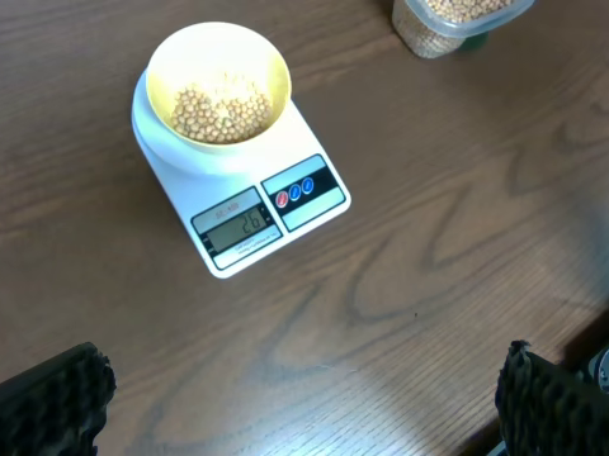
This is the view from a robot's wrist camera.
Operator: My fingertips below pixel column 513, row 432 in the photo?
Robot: no
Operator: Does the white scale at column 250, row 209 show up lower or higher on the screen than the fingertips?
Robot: higher
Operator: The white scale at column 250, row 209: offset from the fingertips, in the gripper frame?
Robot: 2 in left, 3 in down and 11 in forward
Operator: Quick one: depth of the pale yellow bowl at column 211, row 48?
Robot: 15 in
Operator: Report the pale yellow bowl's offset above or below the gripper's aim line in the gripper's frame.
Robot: 2 in up
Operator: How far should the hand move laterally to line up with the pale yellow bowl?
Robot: 3 in left
